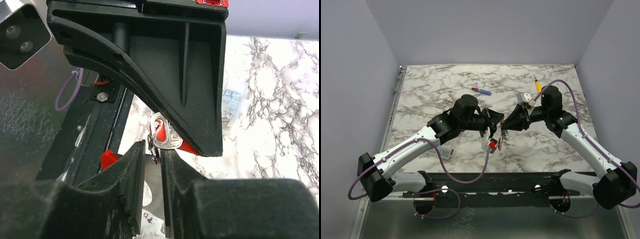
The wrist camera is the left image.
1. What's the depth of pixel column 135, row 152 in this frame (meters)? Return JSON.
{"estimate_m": 0.116}
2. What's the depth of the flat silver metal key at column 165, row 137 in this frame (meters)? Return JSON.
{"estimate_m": 0.122}
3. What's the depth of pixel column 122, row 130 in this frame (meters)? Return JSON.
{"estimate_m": 0.465}
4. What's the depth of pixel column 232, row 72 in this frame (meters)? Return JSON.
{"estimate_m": 0.556}
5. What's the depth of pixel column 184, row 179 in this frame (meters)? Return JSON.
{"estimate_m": 0.077}
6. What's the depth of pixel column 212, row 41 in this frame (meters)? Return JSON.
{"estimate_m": 0.123}
